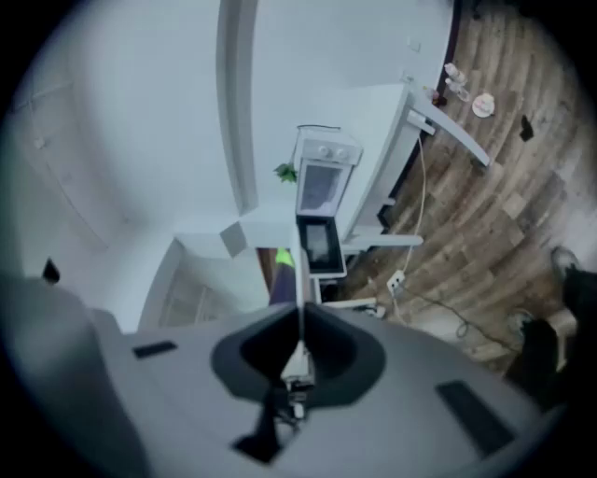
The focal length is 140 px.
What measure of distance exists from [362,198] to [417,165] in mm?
845

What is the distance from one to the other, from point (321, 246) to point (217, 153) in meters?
0.87

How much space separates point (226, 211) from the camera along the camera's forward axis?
1119 mm

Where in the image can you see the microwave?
(323, 180)

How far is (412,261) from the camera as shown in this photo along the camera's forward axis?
93.5 centimetres

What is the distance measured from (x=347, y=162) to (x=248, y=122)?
2.441 ft

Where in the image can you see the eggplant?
(281,275)

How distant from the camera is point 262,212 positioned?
1240 millimetres

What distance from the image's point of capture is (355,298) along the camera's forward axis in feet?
6.01

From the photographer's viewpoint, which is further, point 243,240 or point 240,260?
point 240,260

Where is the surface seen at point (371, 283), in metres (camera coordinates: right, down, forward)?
(0.812, 0.546, 1.475)

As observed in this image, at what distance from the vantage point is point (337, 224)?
771mm

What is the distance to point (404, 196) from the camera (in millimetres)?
1031

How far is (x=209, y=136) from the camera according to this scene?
0.67 m

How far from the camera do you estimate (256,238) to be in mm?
1348

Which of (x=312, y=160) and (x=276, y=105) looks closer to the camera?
(x=312, y=160)

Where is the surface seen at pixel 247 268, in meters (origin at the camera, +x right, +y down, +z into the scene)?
(-0.795, 0.486, 1.997)

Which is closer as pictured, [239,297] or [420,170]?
[420,170]

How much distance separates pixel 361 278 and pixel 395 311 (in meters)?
0.68
